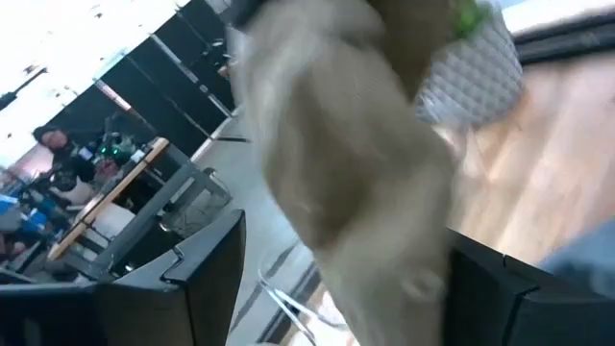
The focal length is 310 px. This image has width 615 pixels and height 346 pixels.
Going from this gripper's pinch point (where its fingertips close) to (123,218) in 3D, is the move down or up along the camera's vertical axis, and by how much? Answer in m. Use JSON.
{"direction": "down", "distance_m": 0.381}

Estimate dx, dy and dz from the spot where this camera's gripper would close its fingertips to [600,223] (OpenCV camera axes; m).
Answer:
(0.261, 0.025, 0.178)

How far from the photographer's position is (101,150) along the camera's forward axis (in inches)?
116.07

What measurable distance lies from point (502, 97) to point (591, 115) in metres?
0.10

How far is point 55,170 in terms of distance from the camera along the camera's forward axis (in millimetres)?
3034

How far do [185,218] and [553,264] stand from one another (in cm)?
338.1

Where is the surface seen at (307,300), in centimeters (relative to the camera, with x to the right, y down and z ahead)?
(-0.2, 17.2, 43.0)

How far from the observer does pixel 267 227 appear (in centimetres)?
227.6

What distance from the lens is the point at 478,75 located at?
1.307 feet

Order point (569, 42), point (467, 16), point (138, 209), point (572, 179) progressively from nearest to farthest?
point (572, 179) → point (467, 16) → point (569, 42) → point (138, 209)

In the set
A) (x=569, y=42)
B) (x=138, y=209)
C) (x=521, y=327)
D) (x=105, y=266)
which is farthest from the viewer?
(x=138, y=209)

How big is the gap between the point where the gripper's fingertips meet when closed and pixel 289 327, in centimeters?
35.3

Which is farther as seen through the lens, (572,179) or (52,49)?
(52,49)

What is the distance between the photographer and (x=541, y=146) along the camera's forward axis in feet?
1.26

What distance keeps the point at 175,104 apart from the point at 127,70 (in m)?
0.64

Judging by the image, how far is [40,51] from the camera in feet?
10.61

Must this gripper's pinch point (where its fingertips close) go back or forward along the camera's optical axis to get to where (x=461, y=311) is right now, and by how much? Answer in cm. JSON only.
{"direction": "back", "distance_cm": 3.3}

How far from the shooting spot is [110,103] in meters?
3.53

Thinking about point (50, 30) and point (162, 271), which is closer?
point (162, 271)

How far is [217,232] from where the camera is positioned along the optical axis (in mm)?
84

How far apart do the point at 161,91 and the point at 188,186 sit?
4.653 ft

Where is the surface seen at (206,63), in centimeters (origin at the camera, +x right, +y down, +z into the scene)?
(-133.8, -144.8, 401.0)

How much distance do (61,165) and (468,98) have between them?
3.74 metres

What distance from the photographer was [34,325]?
0.03 meters

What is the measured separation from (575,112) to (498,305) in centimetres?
45.3

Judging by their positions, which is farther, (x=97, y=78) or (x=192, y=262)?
(x=97, y=78)

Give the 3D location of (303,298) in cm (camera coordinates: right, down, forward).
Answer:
(-0.9, 16.9, 42.9)
